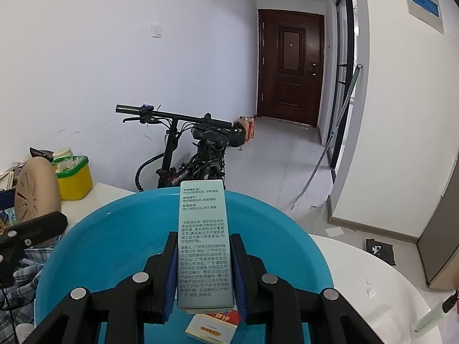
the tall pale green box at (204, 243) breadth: 1.1 inches
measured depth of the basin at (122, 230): 12.4 inches
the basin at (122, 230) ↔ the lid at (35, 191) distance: 7.7 inches
